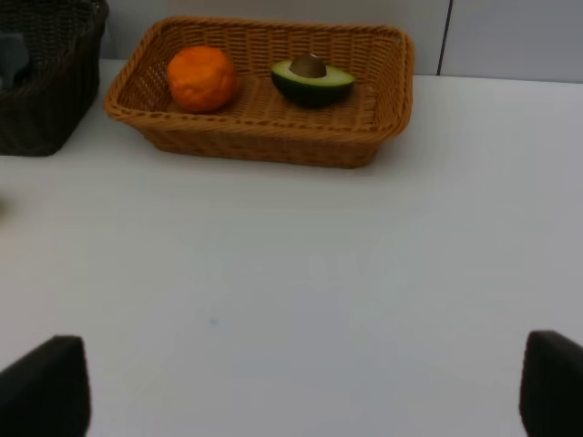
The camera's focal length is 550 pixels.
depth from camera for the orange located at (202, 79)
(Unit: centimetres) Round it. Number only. 56
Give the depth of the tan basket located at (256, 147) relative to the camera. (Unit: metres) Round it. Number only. 0.54
